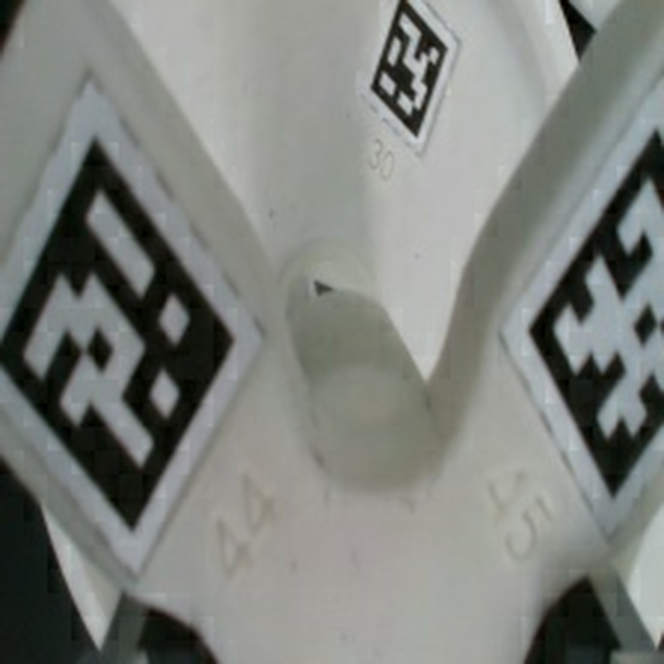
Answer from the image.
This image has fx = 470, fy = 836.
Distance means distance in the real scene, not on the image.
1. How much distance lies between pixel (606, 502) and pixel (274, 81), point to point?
The direct distance between pixel (606, 502) and pixel (274, 81) works out to 12.8 cm.
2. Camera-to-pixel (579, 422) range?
Measured from the camera, pixel (579, 422) is 6.3 cm away.
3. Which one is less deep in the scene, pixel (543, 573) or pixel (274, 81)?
Of pixel (274, 81) and pixel (543, 573), the one nearer the lens is pixel (543, 573).
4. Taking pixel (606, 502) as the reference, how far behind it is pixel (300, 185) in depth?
Behind pixel (606, 502), at a greater camera distance, sits pixel (300, 185), by 10.2 cm.
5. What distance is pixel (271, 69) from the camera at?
The image puts pixel (271, 69) at a depth of 16.1 cm.
